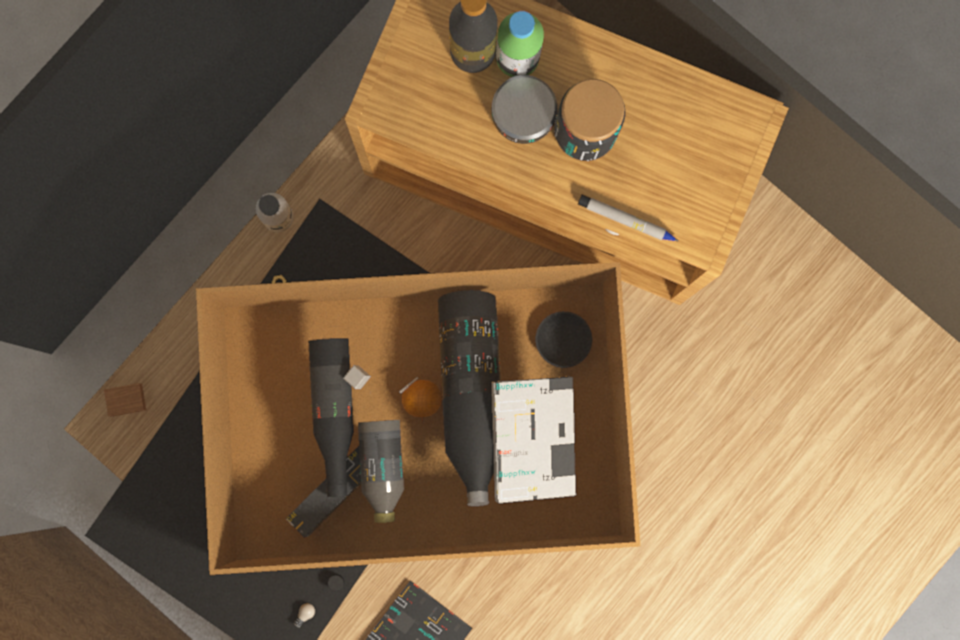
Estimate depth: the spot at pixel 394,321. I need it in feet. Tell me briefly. 8.0 feet.
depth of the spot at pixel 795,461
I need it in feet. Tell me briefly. I'd say 8.0 feet.
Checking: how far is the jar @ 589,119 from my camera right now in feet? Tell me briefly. 6.4 feet from the camera.
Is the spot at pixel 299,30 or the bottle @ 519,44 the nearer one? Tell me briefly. The bottle @ 519,44 is closer to the camera.
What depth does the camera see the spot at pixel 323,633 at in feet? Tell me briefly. That's 7.9 feet.
